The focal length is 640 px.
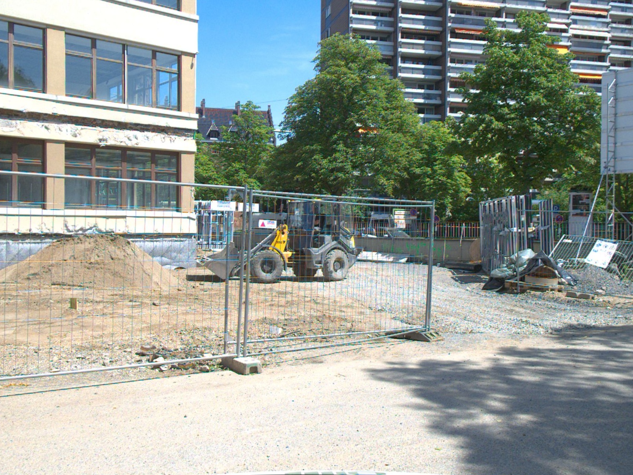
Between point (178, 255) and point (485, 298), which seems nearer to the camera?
point (485, 298)

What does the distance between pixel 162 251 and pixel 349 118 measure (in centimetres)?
1902

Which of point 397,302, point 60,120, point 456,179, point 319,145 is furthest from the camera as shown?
point 456,179

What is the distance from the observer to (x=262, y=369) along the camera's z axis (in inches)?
277

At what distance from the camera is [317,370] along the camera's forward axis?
7.25m

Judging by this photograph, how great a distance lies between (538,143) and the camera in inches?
1241

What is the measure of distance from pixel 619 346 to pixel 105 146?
2184cm

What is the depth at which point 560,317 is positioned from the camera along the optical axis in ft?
40.6

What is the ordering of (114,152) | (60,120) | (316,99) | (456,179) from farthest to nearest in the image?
(456,179) → (316,99) → (114,152) → (60,120)

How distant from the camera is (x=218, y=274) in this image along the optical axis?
1837 centimetres

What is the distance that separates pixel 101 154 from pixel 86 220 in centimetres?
267

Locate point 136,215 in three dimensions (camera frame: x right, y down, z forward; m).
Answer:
(-7.61, -0.86, 26.85)

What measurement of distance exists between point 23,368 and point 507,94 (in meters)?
28.1

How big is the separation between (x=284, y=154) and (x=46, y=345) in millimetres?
34584

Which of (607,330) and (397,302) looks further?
(397,302)

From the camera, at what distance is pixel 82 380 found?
6.52m

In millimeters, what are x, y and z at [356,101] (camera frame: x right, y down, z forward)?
(2570, -8418, 41432)

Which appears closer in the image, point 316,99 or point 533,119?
point 533,119

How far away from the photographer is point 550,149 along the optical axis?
2858 centimetres

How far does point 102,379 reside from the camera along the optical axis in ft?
21.7

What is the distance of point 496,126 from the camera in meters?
28.6

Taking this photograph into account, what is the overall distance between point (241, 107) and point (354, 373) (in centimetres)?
4239

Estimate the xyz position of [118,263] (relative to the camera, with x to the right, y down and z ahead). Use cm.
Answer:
(-501, 64, 1610)
